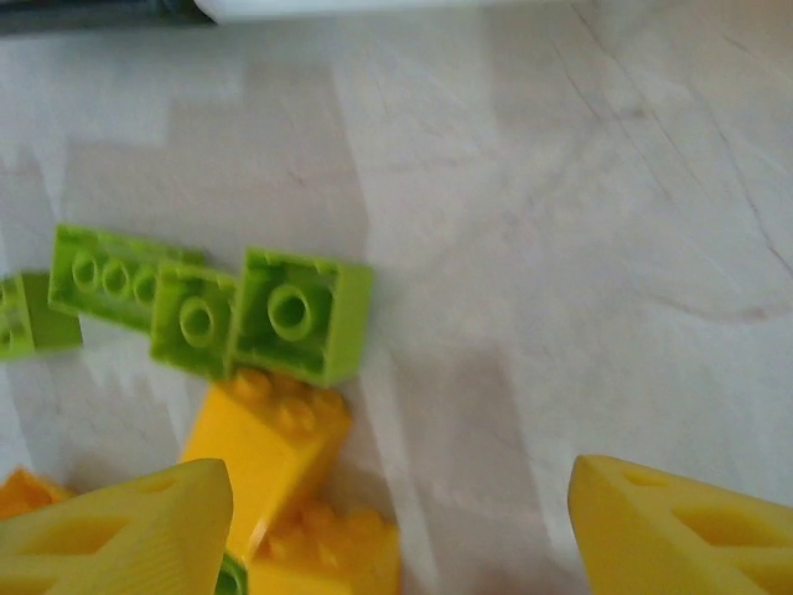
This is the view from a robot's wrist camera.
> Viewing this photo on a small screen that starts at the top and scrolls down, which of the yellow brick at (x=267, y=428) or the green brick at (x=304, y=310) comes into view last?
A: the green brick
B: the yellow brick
B
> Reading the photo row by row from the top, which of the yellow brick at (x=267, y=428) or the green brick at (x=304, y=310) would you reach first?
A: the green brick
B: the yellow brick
A
